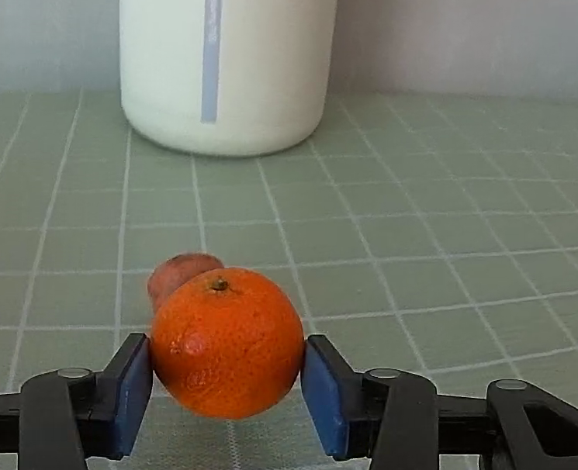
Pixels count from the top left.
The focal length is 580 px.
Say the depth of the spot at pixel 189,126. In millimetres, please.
Approx. 308 millimetres
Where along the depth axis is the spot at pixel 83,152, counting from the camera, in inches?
Approx. 12.5 inches
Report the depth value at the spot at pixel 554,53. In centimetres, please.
Approx. 46.8 centimetres
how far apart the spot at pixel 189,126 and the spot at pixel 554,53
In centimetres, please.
Approx. 35.2 centimetres
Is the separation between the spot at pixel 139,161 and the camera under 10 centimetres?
No
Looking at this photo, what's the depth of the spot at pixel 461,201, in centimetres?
Approx. 30.9 centimetres
